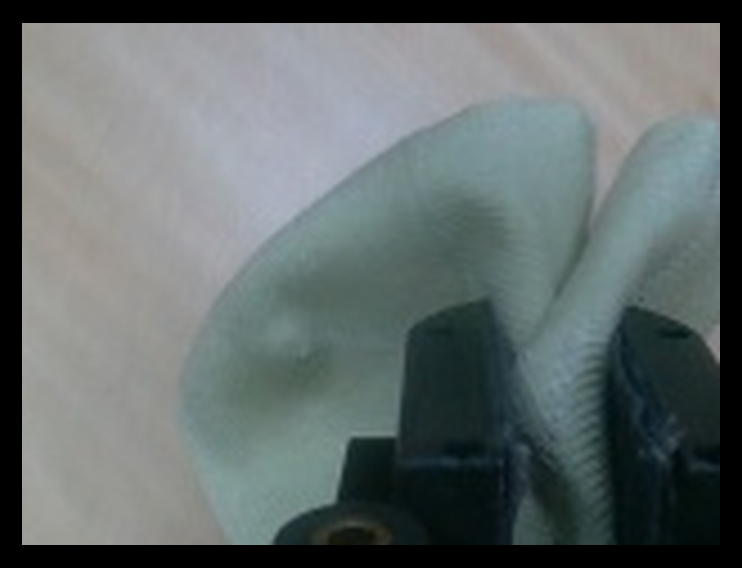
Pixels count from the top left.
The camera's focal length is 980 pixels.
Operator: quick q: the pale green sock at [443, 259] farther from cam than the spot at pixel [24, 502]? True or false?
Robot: false
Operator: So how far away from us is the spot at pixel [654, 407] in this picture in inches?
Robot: 3.2 inches
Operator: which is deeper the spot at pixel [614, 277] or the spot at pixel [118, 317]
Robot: the spot at pixel [118, 317]
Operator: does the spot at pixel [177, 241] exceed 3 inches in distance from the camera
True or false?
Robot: true
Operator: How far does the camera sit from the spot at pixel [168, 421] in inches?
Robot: 6.4 inches
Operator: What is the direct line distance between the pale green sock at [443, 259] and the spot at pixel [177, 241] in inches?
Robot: 3.1 inches
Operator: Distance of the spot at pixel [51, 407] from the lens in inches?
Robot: 6.4 inches
